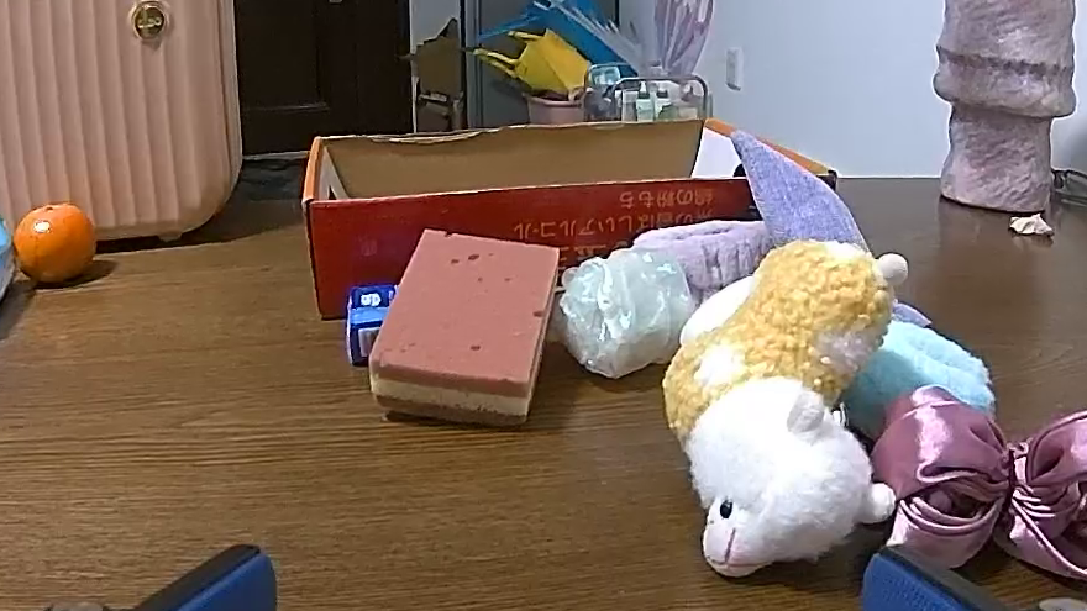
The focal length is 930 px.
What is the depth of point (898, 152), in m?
1.398
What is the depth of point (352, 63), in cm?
475.6
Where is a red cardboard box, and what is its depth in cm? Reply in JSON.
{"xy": [579, 190], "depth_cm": 52.8}
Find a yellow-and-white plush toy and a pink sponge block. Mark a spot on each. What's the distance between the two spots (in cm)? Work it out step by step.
Yellow-and-white plush toy: pixel (772, 352), depth ≈ 33.0 cm
Pink sponge block: pixel (456, 352), depth ≈ 39.5 cm
Offset in the image plane ≈ 12.2 cm
Depth offset = 39.5 - 33.0 = 6.5 cm
Distance = sqrt(offset in the image plane^2 + depth offset^2) = sqrt(12.2^2 + 6.5^2) = 13.8 cm
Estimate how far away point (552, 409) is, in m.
0.421
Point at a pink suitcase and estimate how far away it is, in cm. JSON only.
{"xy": [66, 62], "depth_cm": 59.9}
